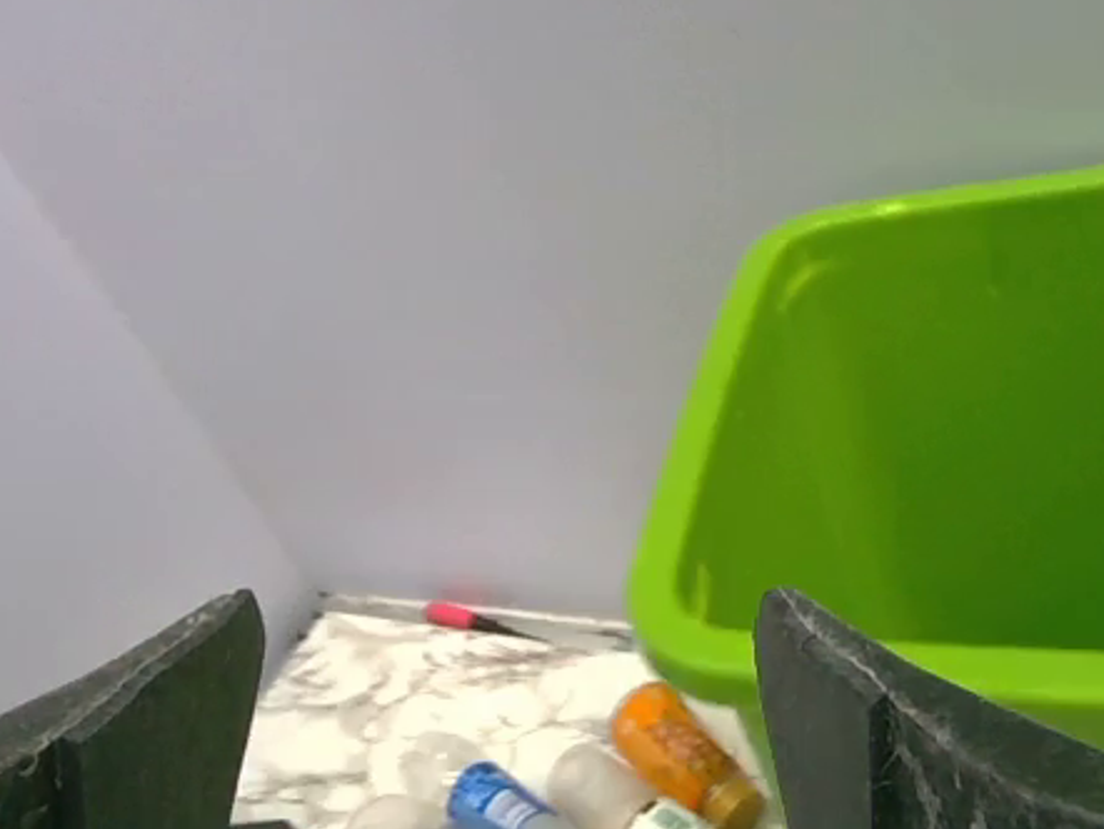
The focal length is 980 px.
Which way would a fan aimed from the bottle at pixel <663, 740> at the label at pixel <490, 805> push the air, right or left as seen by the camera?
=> left
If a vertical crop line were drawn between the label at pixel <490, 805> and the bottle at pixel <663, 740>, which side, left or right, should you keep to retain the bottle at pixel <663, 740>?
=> right
